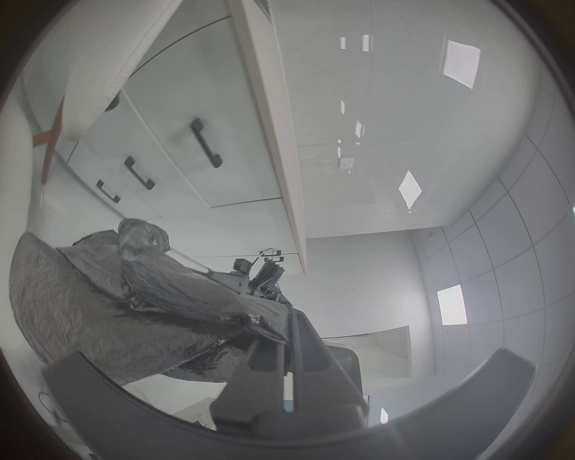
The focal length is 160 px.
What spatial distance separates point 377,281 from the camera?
2.275 meters

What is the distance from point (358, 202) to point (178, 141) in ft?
4.391

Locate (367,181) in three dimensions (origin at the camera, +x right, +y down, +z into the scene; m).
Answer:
(0.607, -0.371, 1.078)

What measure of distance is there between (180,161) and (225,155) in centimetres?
11.4

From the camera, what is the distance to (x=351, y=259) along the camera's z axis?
8.248ft

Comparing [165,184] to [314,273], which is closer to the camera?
[165,184]

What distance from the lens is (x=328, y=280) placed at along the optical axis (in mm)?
2428

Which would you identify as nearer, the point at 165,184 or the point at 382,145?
the point at 165,184

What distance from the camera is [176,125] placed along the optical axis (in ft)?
0.712

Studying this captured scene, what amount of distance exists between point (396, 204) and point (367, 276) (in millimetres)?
1500

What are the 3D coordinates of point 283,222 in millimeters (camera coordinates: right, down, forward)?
(-15, -25, 509)

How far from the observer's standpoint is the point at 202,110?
203 mm

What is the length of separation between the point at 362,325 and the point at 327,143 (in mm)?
2480

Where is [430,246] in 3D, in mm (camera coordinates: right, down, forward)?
(2347, 268, 1995)

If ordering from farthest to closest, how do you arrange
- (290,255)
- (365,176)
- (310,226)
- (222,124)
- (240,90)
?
(310,226), (365,176), (290,255), (222,124), (240,90)

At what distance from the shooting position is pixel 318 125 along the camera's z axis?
2.421ft

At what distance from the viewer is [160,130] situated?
8.58 inches

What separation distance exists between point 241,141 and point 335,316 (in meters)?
2.556

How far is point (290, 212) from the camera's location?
438 mm

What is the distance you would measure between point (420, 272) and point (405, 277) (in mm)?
345

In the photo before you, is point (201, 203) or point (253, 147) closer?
point (253, 147)

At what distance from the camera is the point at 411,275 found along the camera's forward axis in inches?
86.85

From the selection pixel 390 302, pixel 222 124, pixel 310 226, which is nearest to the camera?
pixel 222 124
